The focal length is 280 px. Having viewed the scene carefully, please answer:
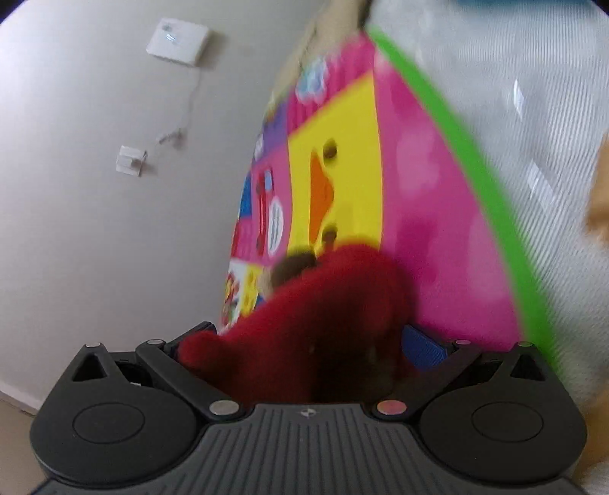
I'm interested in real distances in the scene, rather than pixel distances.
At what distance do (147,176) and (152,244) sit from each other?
0.241 metres

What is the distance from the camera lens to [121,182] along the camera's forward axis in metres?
0.779

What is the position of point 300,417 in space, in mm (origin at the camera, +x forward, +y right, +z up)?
(54, -2, -33)

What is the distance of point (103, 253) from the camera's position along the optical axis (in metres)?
0.848

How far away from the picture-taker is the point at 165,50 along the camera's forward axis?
626mm

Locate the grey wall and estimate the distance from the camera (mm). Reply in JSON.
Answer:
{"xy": [76, 190], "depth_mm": 735}

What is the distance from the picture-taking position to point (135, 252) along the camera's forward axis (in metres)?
0.879

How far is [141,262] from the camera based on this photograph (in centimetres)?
89.8

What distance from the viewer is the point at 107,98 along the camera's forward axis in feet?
2.117

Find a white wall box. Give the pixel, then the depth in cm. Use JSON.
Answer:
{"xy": [176, 39], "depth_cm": 61.9}

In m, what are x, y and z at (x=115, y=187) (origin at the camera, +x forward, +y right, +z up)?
(0.777, -0.660, 0.255)

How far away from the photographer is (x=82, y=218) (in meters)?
0.778

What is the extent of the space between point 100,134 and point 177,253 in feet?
1.710

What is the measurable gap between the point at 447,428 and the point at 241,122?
925mm

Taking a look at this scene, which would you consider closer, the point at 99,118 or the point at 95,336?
the point at 99,118

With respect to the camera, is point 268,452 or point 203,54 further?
point 203,54

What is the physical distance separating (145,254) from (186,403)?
100.4cm

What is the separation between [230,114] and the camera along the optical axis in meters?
0.783

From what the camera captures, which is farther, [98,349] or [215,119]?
[215,119]
